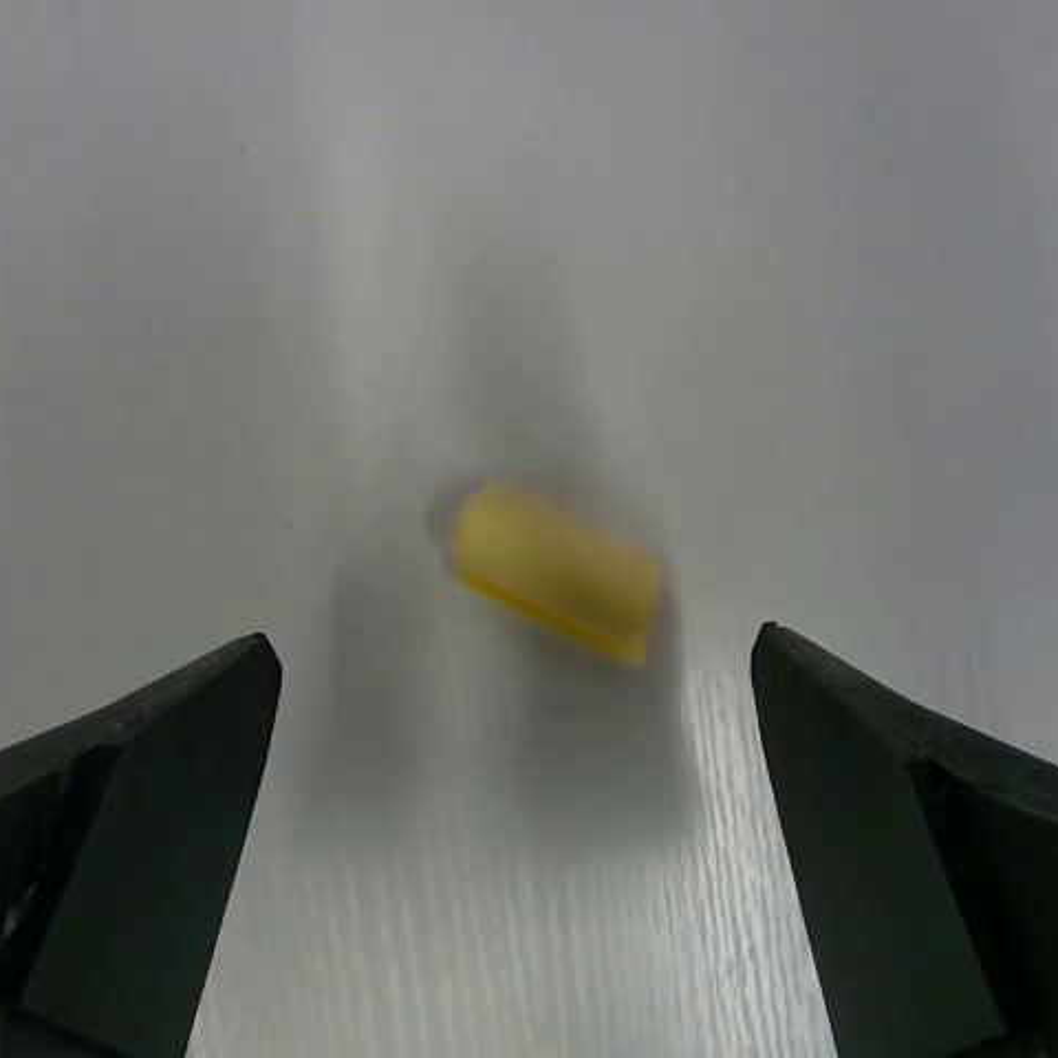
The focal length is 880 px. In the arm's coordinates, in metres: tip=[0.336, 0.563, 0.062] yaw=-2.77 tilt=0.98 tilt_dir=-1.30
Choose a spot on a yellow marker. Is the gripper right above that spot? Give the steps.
Yellow marker: pixel (580, 583)
Going straight down, the gripper lands at: (504, 645)
Offset right in the image: about 0.014 m
Offset up in the image: about 0.012 m
Image right, in the arm's axes = (cos(yaw), sin(yaw)) = (cos(-2.77), sin(-2.77)) = (-0.932, -0.363)
Image up, in the arm's axes = (-sin(yaw), cos(yaw)) = (0.363, -0.932)
Move = offset right * image right + offset up * image up = 0.014 * (-0.932, -0.363) + 0.012 * (0.363, -0.932) = (-0.009, -0.016) m
Target = tip + move = (0.336, 0.563) + (-0.009, -0.016) = (0.327, 0.547) m
Length of the move = sqrt((-0.009)^2 + (-0.016)^2) = 0.018 m
Lined up (within 0.02 m)? 0.018 < 0.02, so yes
